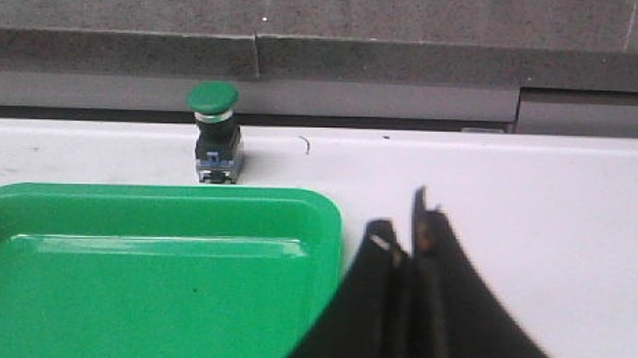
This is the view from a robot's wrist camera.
left-right and up-down from the gripper's centerline to the green tray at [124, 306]	Left: 0.178m and down: 0.214m
the green button L/R of the jaws	Left
fingers to the green button forward along the gripper's axis	0.371m
